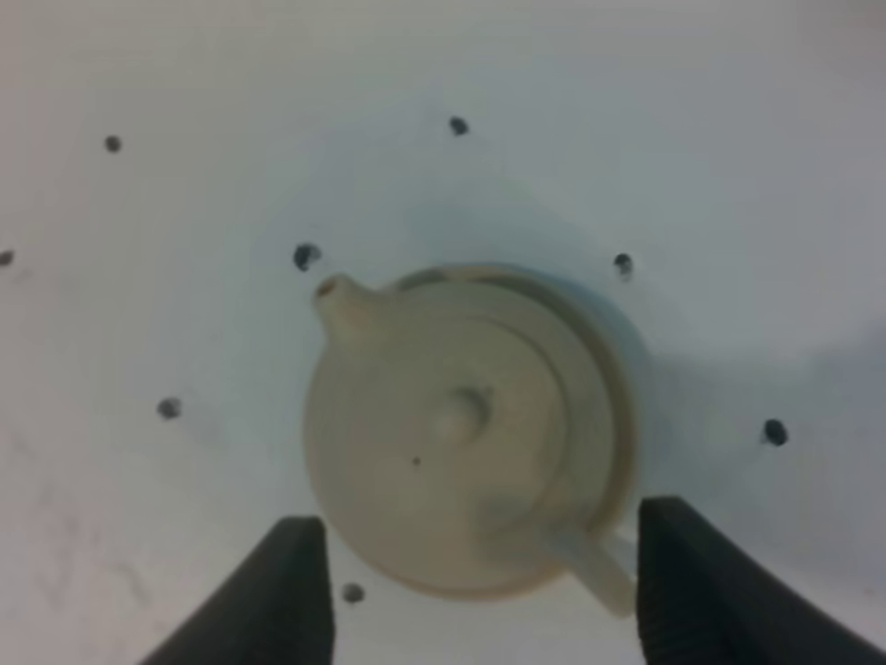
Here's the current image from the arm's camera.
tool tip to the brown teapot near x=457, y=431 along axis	3.3 inches.
